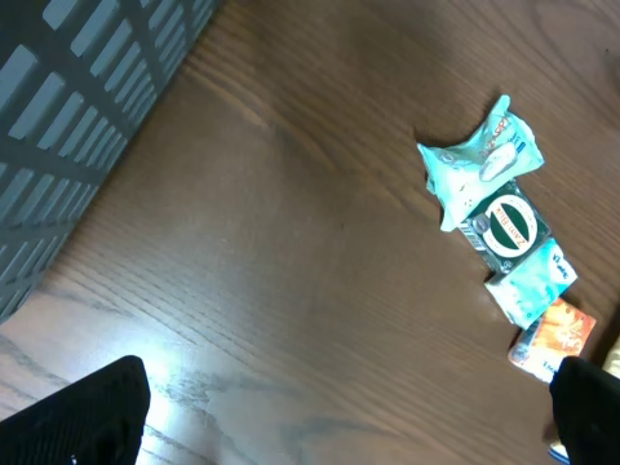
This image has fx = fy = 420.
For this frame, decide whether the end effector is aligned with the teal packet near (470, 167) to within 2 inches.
No

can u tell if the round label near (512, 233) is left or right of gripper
right

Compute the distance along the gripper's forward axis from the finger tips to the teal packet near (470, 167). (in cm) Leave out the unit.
27.3

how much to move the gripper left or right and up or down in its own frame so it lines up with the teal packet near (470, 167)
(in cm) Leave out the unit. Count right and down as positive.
[10.5, 3.3]

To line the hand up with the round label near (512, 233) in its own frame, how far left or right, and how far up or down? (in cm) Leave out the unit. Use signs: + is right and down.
[14.8, 9.3]

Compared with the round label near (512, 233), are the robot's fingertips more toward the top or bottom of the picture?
Bottom

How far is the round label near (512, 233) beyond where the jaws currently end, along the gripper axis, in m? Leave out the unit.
0.268

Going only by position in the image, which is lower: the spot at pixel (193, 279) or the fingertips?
The fingertips

